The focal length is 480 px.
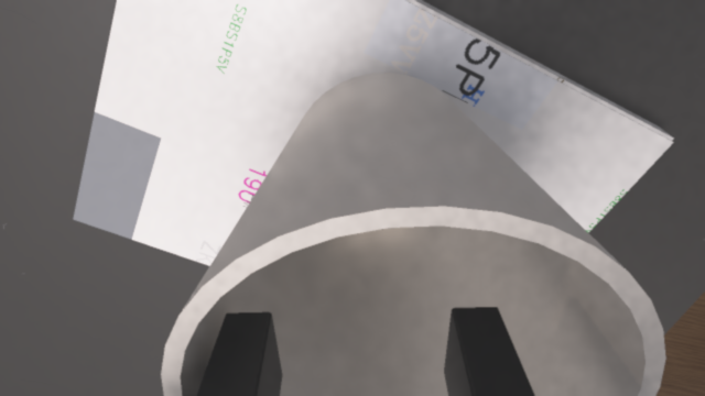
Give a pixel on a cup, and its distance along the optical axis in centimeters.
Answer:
[414, 276], 14.9 centimeters

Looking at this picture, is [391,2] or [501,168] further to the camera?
[391,2]

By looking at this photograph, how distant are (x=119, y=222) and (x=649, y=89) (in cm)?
18.6

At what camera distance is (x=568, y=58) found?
14.9 cm

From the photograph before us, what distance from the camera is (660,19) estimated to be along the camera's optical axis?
0.142m

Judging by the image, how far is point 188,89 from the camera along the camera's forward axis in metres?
0.144

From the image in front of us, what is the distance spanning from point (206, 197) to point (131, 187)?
25mm

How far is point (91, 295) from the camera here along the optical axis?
0.666 feet

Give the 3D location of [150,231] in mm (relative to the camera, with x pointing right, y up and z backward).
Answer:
(-73, -12, -172)

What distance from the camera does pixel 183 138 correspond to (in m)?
0.152

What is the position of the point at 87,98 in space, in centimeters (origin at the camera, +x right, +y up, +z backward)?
(-8.7, 3.3, -15.5)

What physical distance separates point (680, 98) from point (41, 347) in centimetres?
28.0

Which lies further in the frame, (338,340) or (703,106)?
(703,106)

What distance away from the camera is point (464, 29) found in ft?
0.443

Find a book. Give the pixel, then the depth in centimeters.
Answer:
(264, 68), 14.0 centimeters

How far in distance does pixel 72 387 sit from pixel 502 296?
0.224m

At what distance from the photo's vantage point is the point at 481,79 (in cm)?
14.2

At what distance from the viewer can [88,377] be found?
0.233 metres

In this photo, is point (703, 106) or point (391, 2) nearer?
point (391, 2)
